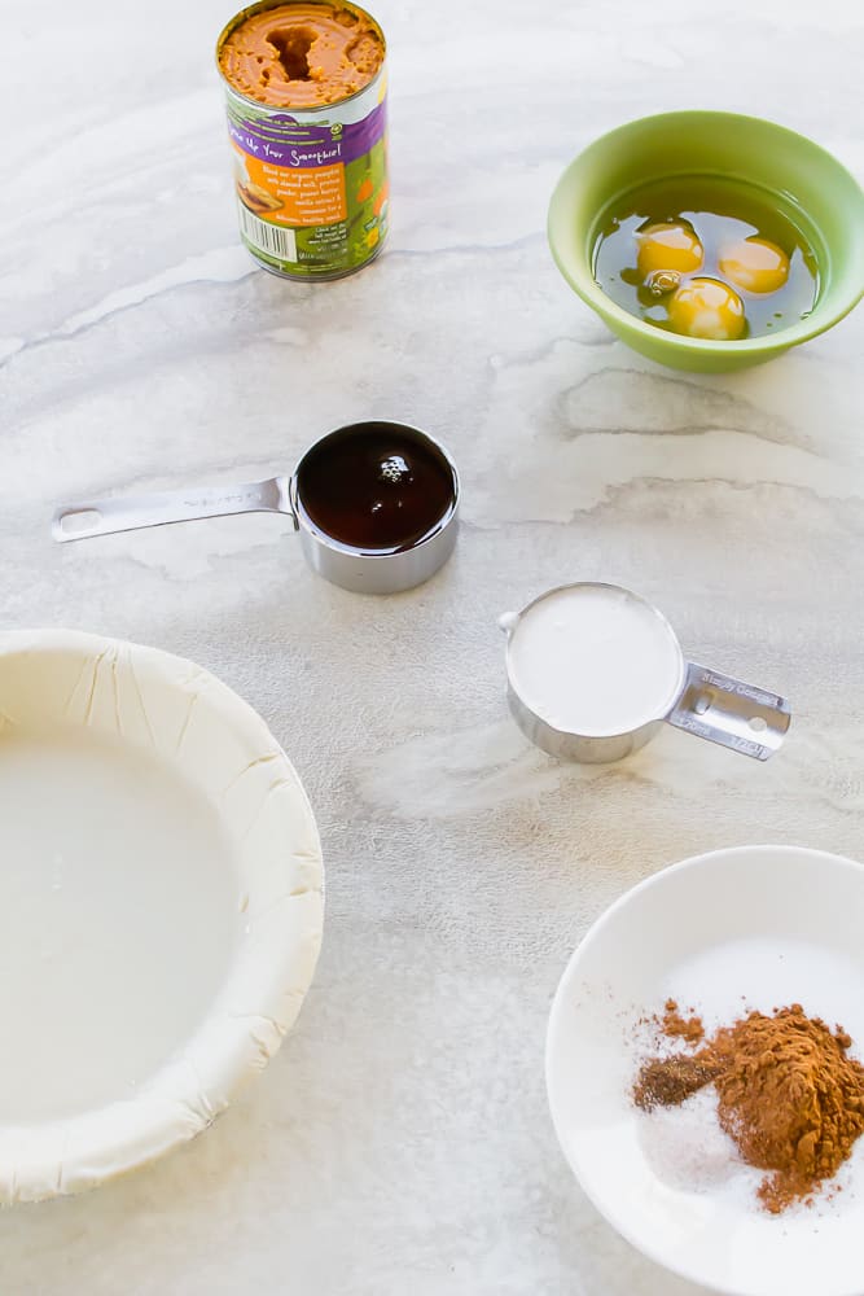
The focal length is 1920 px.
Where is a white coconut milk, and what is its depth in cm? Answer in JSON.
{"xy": [595, 661], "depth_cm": 77.4}
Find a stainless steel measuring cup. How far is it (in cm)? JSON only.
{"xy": [293, 506], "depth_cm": 79.3}
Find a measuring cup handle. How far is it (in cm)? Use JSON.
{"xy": [170, 508], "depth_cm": 79.6}
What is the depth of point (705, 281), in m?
0.832
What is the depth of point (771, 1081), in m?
0.698
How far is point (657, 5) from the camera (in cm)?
95.2
